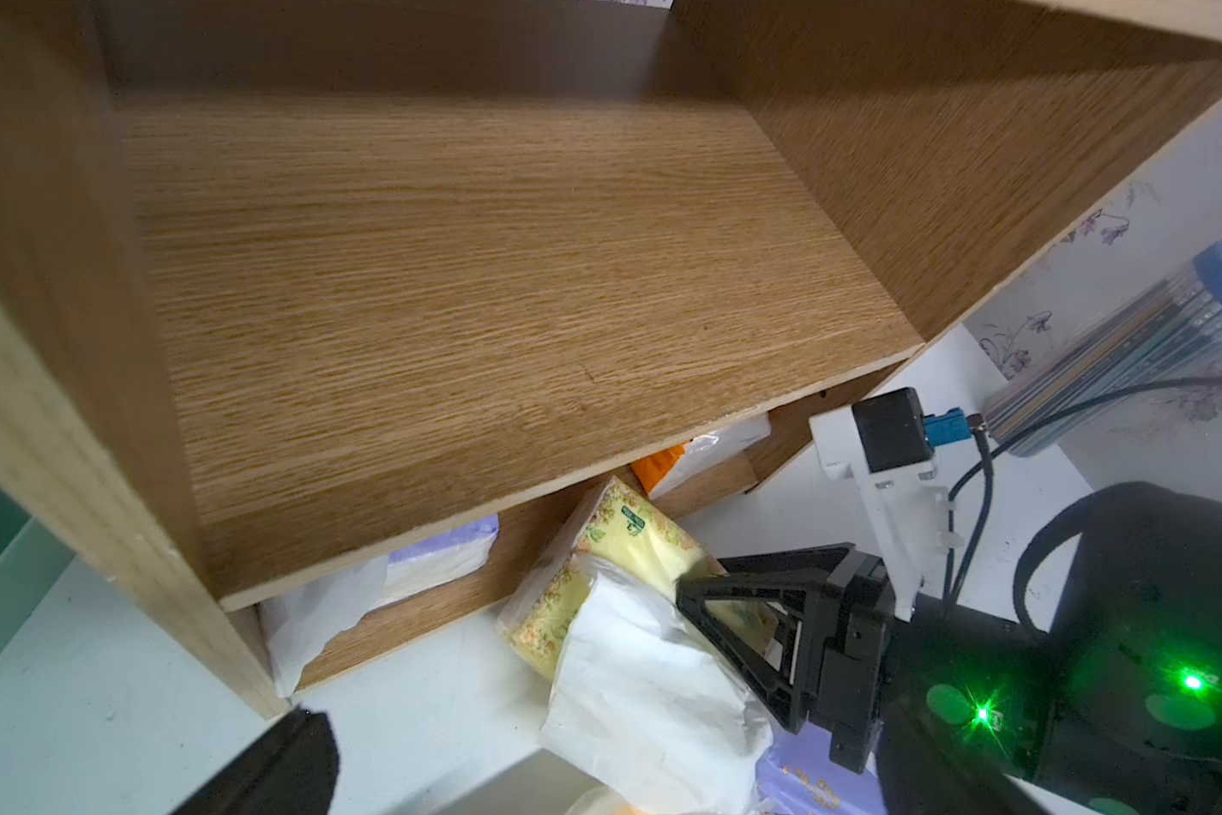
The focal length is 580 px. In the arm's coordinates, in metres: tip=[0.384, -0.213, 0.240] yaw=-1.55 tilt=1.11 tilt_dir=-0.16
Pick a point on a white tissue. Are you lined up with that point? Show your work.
White tissue: at (658, 721)
Where the gripper would land, going straight down: (447, 798)
Offset right in the image ≈ 0.084 m
Offset up in the image ≈ 0.026 m
Image right, in the arm's axes = (cos(yaw), sin(yaw)) = (cos(-1.55), sin(-1.55)) = (0.021, -1.000)
Image up, in the arm's axes = (-sin(yaw), cos(yaw)) = (1.000, 0.021)
Move = offset right × image right + offset up × image up = 0.084 × (0.021, -1.000) + 0.026 × (1.000, 0.021) = (0.028, -0.083) m
Target = tip + move = (0.384, -0.213) + (0.028, -0.083) = (0.412, -0.296) m
Distance to move = √(0.028² + (-0.083)²) = 0.088 m
Lined up (within 0.02 m)? 0.088 ≥ 0.02, so no
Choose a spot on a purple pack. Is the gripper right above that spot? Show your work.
Purple pack: at (823, 800)
Where the gripper would land, going straight down: (447, 798)
Offset right in the image ≈ 0.172 m
Offset up in the image ≈ -0.003 m
Image right, in the arm's axes = (cos(yaw), sin(yaw)) = (cos(-1.55), sin(-1.55)) = (0.021, -1.000)
Image up, in the arm's axes = (-sin(yaw), cos(yaw)) = (1.000, 0.021)
Move = offset right × image right + offset up × image up = 0.172 × (0.021, -1.000) + (-0.003) × (1.000, 0.021) = (0.001, -0.172) m
Target = tip + move = (0.384, -0.213) + (0.001, -0.172) = (0.385, -0.385) m
Distance to move = √(0.001² + (-0.172)²) = 0.172 m
Lined up (within 0.02 m)? 0.172 ≥ 0.02, so no
